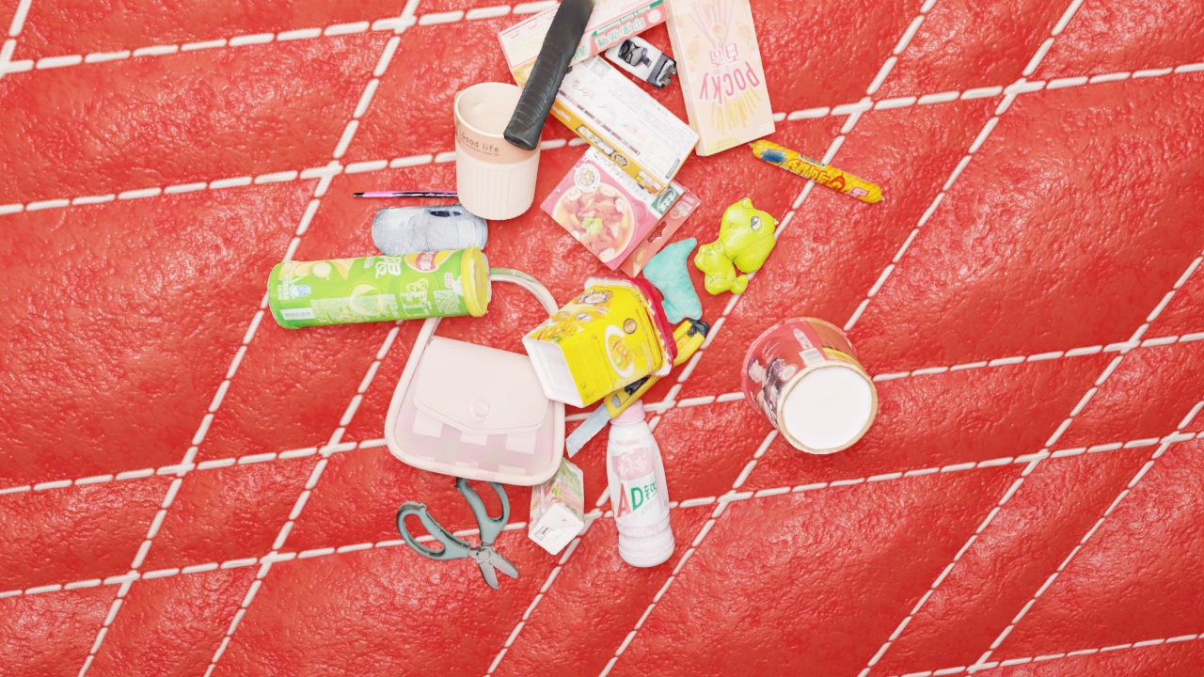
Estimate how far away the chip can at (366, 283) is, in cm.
88.5
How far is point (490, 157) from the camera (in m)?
0.806
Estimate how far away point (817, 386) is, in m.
0.902
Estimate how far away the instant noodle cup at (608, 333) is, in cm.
89.8
